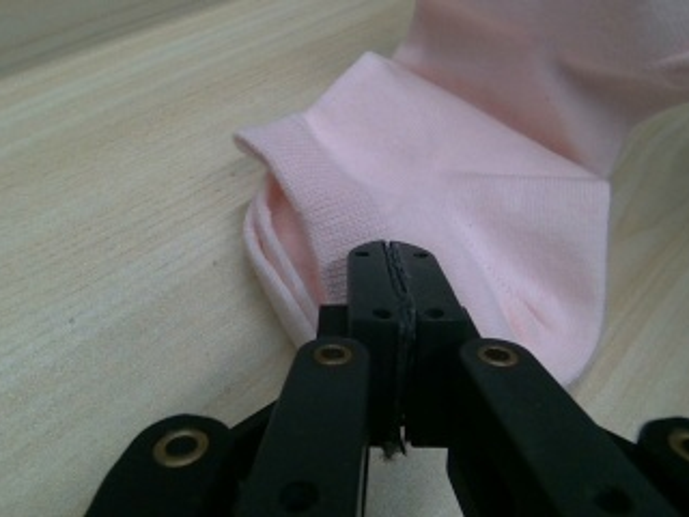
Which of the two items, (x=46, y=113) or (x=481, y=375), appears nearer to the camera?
(x=481, y=375)

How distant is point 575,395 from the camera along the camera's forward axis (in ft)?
0.348

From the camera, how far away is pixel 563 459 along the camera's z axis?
0.165ft

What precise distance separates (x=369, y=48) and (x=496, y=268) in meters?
0.101

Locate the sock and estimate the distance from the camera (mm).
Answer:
(476,179), 130 mm

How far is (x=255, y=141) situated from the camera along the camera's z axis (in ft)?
0.373

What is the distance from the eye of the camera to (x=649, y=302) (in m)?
0.141

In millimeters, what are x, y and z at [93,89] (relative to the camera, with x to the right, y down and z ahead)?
(-73, -49, 134)

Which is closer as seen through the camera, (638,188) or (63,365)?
(63,365)

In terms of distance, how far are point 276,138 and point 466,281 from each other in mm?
58

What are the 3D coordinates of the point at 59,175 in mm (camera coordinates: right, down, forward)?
(-73, -21, 119)

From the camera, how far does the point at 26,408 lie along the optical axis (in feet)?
0.301

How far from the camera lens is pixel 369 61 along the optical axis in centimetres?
15.1

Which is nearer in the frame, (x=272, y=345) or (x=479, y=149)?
(x=272, y=345)

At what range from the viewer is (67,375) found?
96 mm

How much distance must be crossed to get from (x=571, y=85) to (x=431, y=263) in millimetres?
83

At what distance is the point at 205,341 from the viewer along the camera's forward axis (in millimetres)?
106
